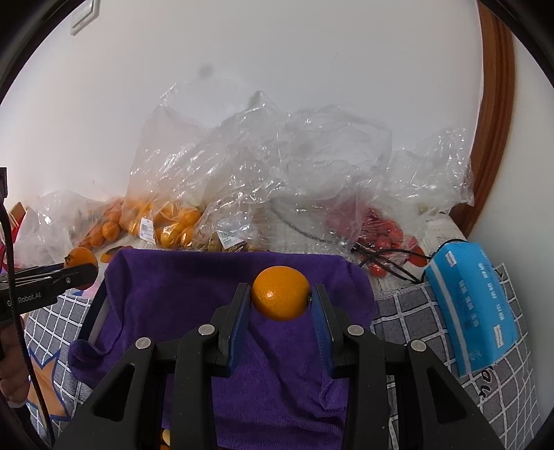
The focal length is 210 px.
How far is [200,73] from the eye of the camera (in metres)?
0.239

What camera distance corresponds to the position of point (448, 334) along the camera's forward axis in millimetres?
168

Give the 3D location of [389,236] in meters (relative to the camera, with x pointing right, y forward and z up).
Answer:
(0.148, 0.267, -0.002)

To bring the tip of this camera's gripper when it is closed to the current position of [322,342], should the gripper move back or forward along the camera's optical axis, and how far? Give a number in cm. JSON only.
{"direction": "back", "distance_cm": 5.1}

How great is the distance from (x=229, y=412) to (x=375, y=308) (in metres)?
0.182

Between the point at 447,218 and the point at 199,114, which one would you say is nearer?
the point at 199,114

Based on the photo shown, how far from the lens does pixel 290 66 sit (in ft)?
0.784

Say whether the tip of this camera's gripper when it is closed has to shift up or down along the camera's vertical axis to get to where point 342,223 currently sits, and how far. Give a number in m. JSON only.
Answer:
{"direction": "up", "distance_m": 0.050}

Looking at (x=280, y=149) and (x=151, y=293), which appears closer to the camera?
(x=280, y=149)

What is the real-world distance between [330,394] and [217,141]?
329mm

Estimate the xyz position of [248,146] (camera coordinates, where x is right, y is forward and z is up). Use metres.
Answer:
(-0.039, 0.231, 0.103)

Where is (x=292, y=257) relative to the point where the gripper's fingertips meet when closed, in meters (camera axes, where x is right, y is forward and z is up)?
(0.011, 0.112, 0.012)

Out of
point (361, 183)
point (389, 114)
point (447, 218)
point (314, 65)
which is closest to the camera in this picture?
point (361, 183)

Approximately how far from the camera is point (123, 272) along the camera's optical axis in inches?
9.68

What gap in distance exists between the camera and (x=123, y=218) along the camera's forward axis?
335 millimetres

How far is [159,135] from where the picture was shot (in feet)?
0.758

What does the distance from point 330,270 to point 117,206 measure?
426 millimetres

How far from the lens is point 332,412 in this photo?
13.6cm

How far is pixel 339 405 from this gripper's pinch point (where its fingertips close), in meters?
0.116

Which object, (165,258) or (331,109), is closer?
(165,258)

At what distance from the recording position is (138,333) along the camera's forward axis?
199 mm

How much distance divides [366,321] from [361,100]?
309mm

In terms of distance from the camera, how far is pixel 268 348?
0.193 meters

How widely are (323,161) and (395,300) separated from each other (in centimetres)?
17.9

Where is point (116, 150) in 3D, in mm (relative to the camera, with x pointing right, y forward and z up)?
(-330, 307, 170)

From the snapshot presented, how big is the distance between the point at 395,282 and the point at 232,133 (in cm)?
29.6

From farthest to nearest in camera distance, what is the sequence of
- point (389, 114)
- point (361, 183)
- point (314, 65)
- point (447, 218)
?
point (447, 218) → point (389, 114) → point (314, 65) → point (361, 183)
